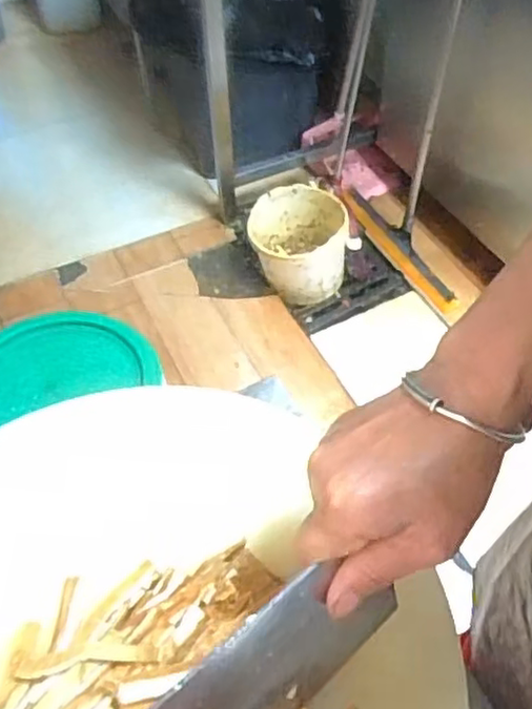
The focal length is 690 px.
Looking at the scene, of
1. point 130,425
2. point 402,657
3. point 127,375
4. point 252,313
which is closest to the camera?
point 402,657

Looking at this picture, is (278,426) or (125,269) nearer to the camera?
(278,426)

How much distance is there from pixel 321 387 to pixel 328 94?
951 millimetres

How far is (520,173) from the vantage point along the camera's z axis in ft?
6.02

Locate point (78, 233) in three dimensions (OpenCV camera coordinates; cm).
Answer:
(-53.4, -35.3, 202.5)

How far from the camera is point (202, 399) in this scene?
1.644 feet

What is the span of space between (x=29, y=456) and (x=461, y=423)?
309mm

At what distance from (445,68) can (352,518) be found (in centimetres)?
167.8

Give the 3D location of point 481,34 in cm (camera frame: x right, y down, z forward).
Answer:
(53.2, -79.6, 161.0)

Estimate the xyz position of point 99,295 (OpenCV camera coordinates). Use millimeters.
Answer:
(-407, -151, 1750)

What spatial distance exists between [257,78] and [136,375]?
1.09m

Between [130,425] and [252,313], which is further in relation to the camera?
[252,313]

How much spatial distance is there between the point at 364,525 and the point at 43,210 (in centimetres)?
189.9

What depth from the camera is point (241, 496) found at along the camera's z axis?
49.6 cm

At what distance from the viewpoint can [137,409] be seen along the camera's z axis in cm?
50.0

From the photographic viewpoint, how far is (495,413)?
0.30 meters

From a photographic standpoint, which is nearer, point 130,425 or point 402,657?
point 402,657

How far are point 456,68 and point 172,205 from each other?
838 mm

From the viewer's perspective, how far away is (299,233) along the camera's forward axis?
180.0cm

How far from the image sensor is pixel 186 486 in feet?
1.62

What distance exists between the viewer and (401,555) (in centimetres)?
31.2

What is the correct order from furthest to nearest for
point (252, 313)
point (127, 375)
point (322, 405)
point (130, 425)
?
point (252, 313)
point (322, 405)
point (127, 375)
point (130, 425)

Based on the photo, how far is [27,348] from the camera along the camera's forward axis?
1107mm
